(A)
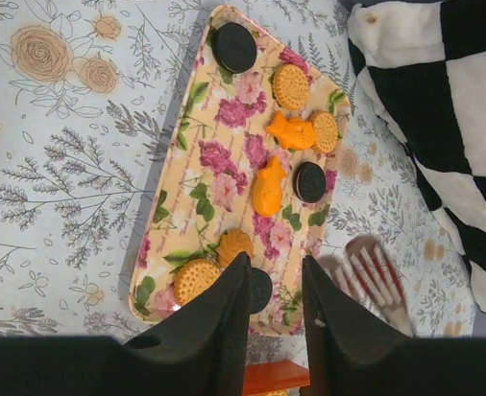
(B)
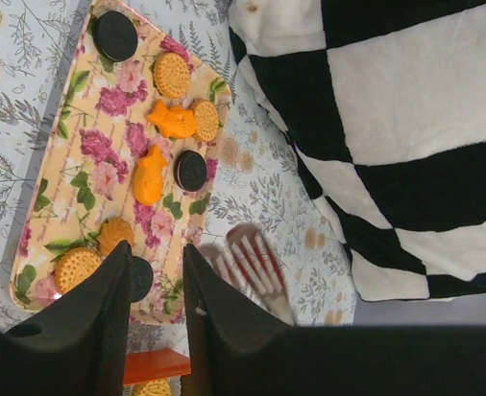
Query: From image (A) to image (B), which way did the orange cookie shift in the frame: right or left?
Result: left
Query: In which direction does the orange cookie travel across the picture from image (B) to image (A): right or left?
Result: right
